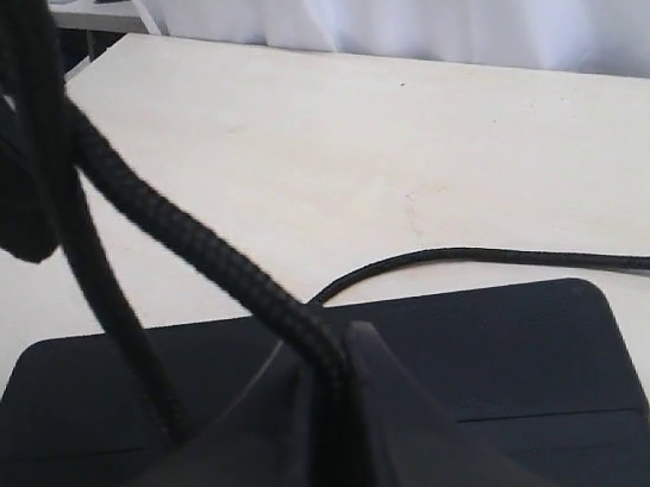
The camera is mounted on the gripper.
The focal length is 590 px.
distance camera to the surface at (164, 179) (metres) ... 0.46
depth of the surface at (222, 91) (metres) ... 0.54
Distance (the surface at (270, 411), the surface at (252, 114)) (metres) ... 0.44
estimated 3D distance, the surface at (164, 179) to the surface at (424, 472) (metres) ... 0.43
